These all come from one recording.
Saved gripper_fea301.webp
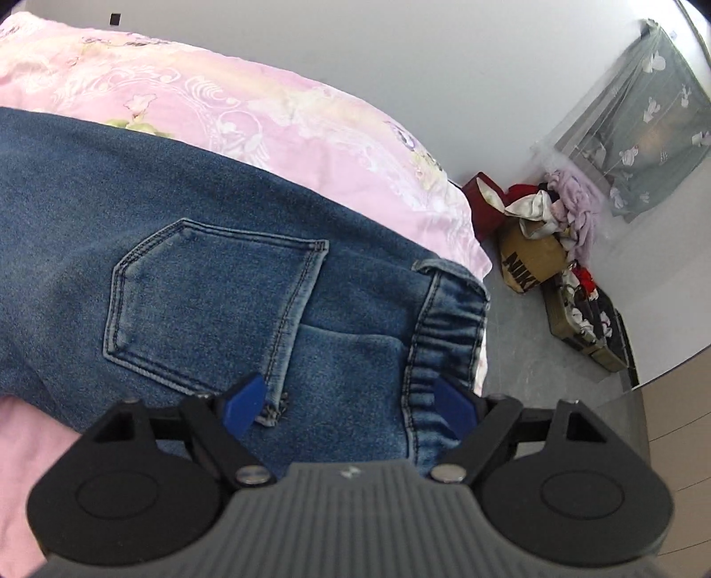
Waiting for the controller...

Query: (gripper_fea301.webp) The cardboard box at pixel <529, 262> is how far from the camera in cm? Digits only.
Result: 147.8
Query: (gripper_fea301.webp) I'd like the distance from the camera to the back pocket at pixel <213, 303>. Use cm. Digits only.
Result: 21.6
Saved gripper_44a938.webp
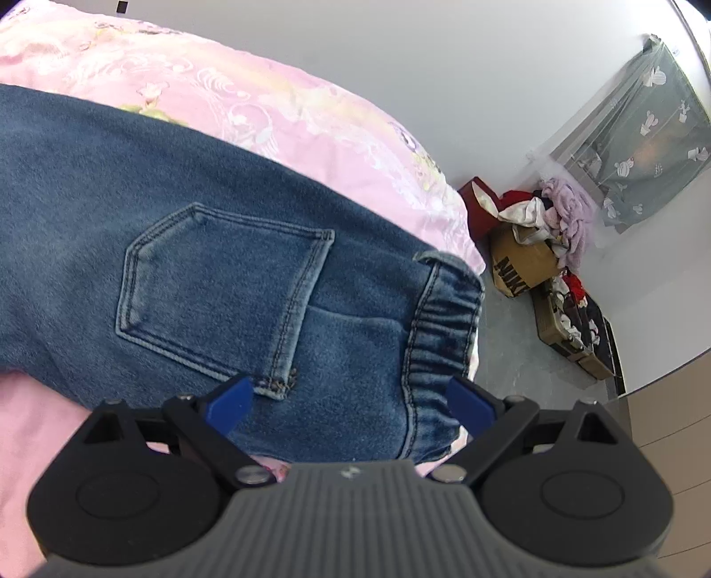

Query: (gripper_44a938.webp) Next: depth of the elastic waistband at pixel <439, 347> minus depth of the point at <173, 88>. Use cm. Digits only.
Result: -11.4
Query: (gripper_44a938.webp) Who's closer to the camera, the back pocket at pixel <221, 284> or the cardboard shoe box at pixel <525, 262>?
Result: back pocket
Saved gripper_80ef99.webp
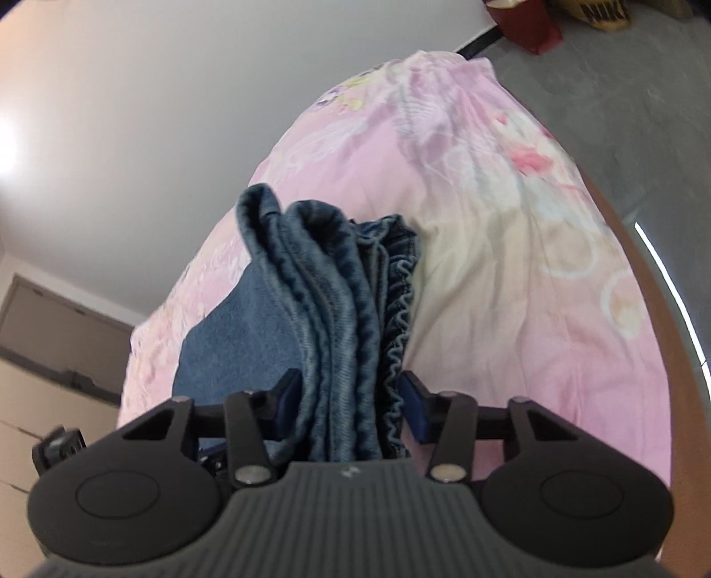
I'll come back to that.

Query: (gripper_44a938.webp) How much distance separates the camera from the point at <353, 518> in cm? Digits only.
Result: 4.5
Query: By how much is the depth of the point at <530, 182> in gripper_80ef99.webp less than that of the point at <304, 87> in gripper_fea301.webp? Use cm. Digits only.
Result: 28.9
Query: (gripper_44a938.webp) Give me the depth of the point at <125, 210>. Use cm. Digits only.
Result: 22.3
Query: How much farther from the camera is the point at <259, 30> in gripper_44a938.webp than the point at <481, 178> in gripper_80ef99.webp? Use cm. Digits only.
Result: 97.6
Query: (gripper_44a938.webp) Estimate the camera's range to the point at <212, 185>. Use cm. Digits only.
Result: 25.5
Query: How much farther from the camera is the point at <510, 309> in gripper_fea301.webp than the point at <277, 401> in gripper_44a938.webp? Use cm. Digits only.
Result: 129.9
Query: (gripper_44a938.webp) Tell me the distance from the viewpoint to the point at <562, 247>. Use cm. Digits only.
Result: 133.9
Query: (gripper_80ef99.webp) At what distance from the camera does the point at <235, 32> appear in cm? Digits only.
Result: 105.1
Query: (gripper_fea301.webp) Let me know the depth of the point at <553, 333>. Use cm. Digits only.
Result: 153.4
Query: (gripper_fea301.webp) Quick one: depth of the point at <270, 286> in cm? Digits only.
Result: 22.7
